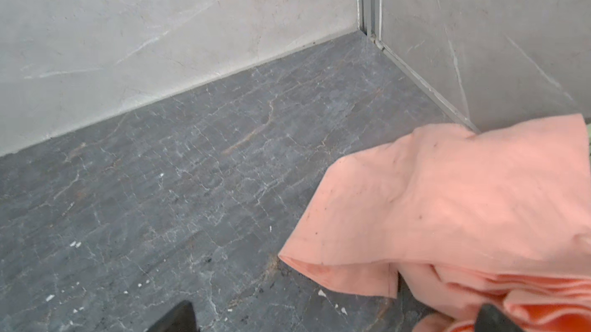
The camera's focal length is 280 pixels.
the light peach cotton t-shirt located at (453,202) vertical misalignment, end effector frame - Down 2.3 centimeters.
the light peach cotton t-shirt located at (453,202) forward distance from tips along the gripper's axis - 9.0 centimeters.
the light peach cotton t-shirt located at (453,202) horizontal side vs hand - Right.
